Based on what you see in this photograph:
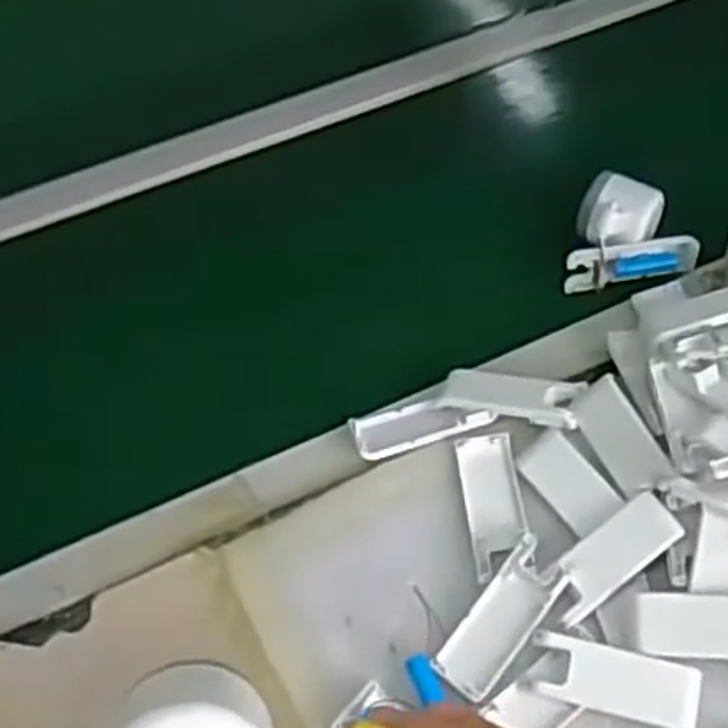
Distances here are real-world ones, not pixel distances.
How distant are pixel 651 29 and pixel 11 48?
0.672 meters

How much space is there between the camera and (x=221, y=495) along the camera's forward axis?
28.15 inches

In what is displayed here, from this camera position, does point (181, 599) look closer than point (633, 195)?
Yes

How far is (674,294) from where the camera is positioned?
2.478 feet

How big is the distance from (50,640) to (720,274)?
1.797 feet

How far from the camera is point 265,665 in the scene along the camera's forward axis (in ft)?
2.167

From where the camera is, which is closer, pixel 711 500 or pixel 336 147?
pixel 711 500

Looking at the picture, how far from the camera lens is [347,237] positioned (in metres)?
0.974

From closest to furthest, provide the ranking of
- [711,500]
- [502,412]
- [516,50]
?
[711,500], [502,412], [516,50]

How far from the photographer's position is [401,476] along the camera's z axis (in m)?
0.705

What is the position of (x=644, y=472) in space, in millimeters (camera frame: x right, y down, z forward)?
(185, 72, 667)

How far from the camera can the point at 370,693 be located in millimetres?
632

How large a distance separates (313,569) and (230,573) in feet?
0.182

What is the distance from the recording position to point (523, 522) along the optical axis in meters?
0.682

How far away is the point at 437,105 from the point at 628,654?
0.540m

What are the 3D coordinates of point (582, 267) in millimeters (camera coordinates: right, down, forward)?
(169, -74, 780)

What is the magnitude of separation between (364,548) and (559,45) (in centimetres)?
50.6

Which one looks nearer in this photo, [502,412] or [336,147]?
[502,412]

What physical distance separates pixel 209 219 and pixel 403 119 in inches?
8.03

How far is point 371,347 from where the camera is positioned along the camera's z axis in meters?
0.984

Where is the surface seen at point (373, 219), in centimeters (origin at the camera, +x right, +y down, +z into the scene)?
(0.9, -13.8, 97.4)

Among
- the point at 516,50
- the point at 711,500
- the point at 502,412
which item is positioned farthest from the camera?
the point at 516,50

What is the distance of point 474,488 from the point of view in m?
0.698
